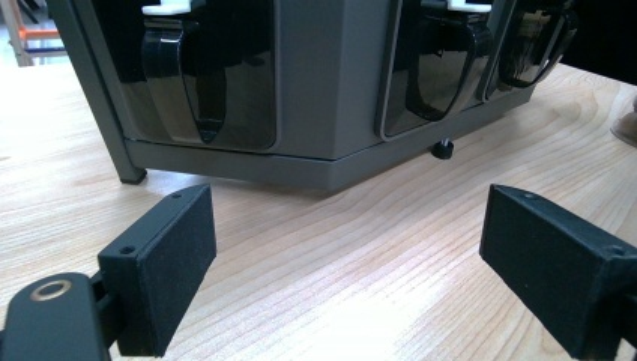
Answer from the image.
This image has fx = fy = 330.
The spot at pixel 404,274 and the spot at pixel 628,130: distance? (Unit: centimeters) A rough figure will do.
Approximately 29 cm.
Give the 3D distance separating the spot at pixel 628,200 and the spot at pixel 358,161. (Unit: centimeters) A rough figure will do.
Approximately 19 cm.
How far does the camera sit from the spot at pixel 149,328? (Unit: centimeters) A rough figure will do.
Approximately 7 cm.
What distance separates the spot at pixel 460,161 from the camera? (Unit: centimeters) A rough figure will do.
Approximately 24 cm.
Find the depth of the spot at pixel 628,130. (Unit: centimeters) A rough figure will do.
Approximately 30 cm.
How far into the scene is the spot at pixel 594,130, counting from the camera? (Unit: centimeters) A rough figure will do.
Approximately 30 cm.
